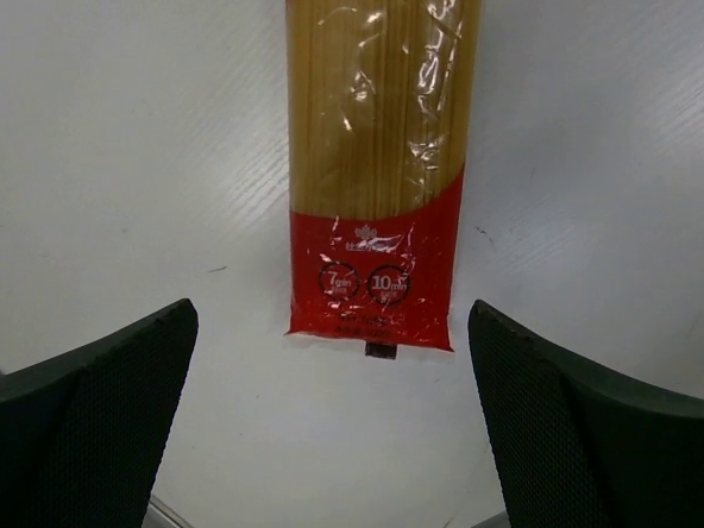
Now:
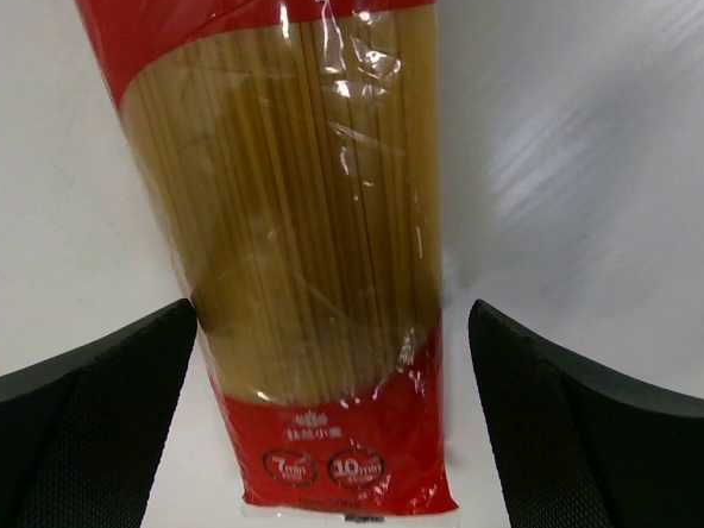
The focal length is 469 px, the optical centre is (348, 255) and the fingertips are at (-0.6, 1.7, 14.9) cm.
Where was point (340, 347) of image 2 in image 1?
[396, 175]
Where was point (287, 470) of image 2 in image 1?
[336, 283]
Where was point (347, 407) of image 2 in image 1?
[392, 227]
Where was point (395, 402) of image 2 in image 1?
[426, 229]
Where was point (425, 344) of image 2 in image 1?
[451, 186]
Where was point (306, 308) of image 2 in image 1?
[379, 141]
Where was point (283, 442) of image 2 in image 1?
[340, 255]
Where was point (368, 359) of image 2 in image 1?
[412, 190]
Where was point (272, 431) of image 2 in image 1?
[333, 244]
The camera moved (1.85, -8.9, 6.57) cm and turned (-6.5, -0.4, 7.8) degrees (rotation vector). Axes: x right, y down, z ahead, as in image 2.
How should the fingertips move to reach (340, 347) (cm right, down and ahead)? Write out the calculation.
Same point in image 1: (396, 175)
Lens distortion: small
Without the rotation = (396, 175) rotated by (6.5, 0.4, -7.8) degrees = (385, 113)
Disparity in y = 113 − 347 = -234 px
Pixels from centre = 113 − 255 = -142 px
Depth = (focal length × move down − pixels from centre × move ahead) / disparity = (469 × (-8.9) − (-142) × 6.57) / (-234) = (-4174.1 − (-932.94)) / (-234) = -3241.16 / (-234) = 13.9 cm
Right of the camera = (x − centre x) × depth / focal length = (340 − 348) × 13.9 / 469 = -0.2 cm
Down from the camera = (y − centre y) × depth / focal length = (347 − 255) × 13.9 / 469 = 2.7 cm
From the fingertips = (right, down, depth) − fingertips = (-0.2, 2.7, 13.9) − (-0.6, 1.7, 14.9) = (0.4, 1.0, -1.0) cm
If I closed now, would that point be between the fingertips? yes
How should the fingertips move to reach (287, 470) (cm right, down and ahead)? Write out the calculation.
Same point in image 1: (336, 283)
Lens distortion: small
Without the rotation = (336, 283) rotated by (6.5, 0.4, -7.8) degrees = (340, 231)
Disparity in y = 231 − 470 = -239 px
Pixels from centre = 231 − 255 = -24 px
Depth = (focal length × move down − pixels from centre × move ahead) / disparity = (469 × (-8.9) − (-24) × 6.57) / (-239) = (-4174.1 − (-157.68)) / (-239) = -4016.42 / (-239) = 16.8 cm
Right of the camera = (x − centre x) × depth / focal length = (287 − 348) × 16.8 / 469 = -2.2 cm
Down from the camera = (y − centre y) × depth / focal length = (470 − 255) × 16.8 / 469 = 7.7 cm
From the fingertips = (right, down, depth) − fingertips = (-2.2, 7.7, 16.8) − (-0.6, 1.7, 14.9) = (-1.6, 6.0, 1.9) cm
If I closed now, would that point be between the fingertips? no
